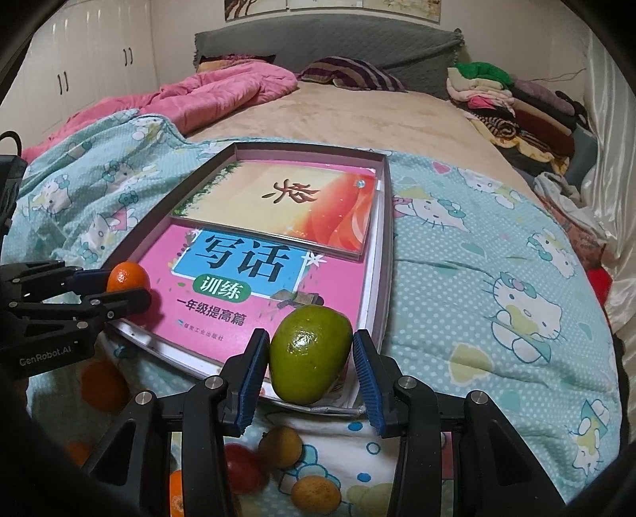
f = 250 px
Question: Tell me how far into the scene the spot at pixel (111, 211) sits, measured from the camera. Report lengths in centimeters. Return JSON.
Answer: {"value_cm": 23.7}

Question: Compute the depth of the spot at pixel (237, 338) in camera coordinates. Report lengths in centimeters. Return JSON.
Answer: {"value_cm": 15.4}

Question: Give me the range from the camera to the spot at pixel (456, 221). Report lengths in centimeters. Return JSON.
Answer: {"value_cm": 24.1}

Question: Is the spot at pixel (482, 356) at a shallower depth than the spot at pixel (362, 224)? Return JSON.
Answer: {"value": true}

Question: Need to know the nearer one: the spot at pixel (337, 259) or the spot at pixel (208, 85). Return JSON.
Answer: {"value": "spot at pixel (337, 259)"}

